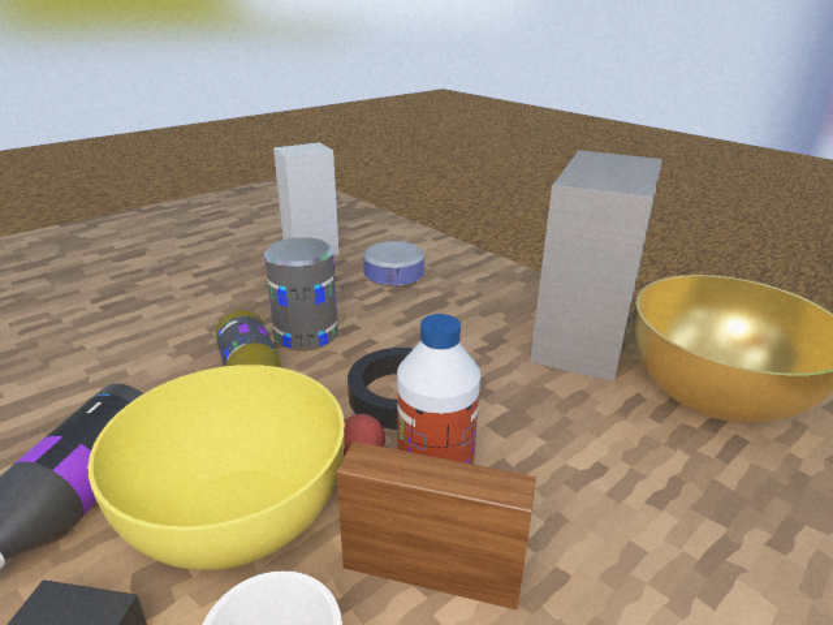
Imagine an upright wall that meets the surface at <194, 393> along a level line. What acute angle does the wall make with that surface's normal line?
approx. 84 deg
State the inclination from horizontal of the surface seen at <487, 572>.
approx. 90 deg
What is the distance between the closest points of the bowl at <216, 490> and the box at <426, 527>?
approx. 0.4 in
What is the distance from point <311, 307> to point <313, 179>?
approx. 10.3 in
